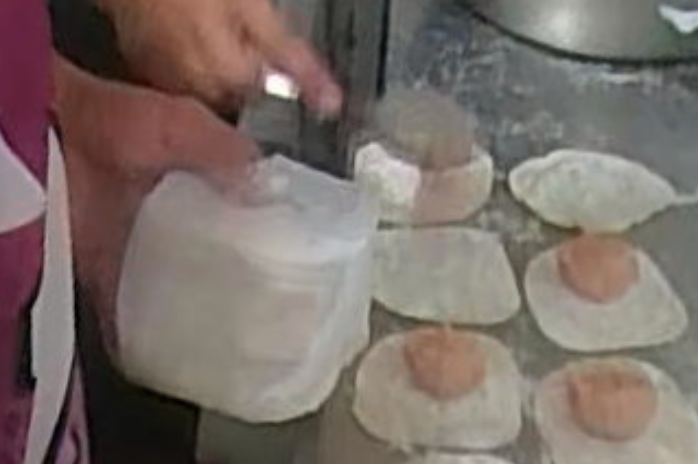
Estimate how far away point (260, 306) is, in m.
0.55
